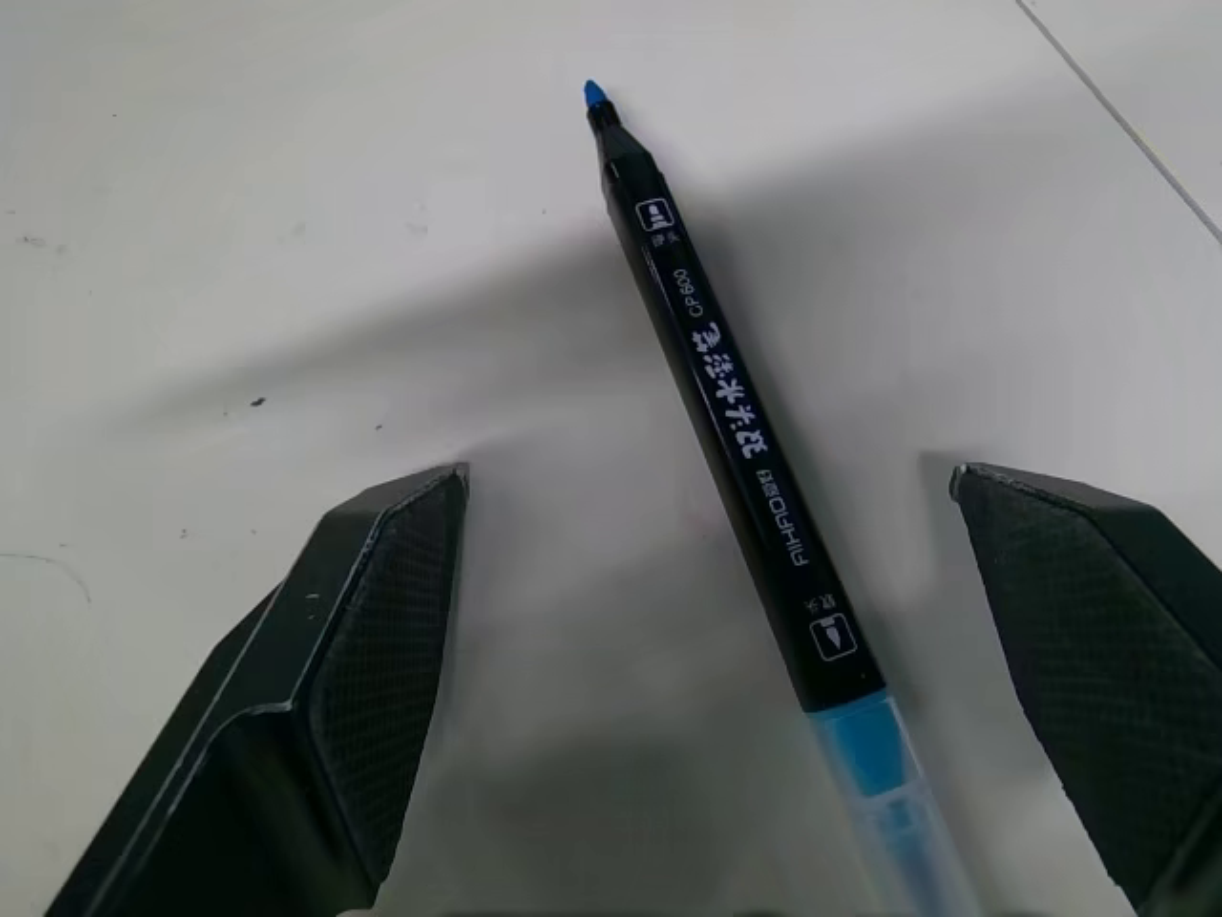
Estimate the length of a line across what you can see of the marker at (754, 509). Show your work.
Actual size ≈ 1.1 cm
Edge pixels: (729, 520), (799, 490)
Size in the image = √((799 − 729)² + (520 − 490)²) = 76 px
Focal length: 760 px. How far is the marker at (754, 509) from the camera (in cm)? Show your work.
Depth = focal length × actual size ÷ size in the image = 760 × 1.1 ÷ 76 = 11.0 cm
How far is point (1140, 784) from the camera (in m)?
0.066
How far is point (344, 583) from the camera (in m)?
0.067
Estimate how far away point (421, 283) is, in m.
0.122
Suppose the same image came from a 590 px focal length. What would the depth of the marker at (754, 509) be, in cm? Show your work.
Depth = focal length × actual size ÷ size in the image = 590 × 1.1 ÷ 76 = 8.5 cm
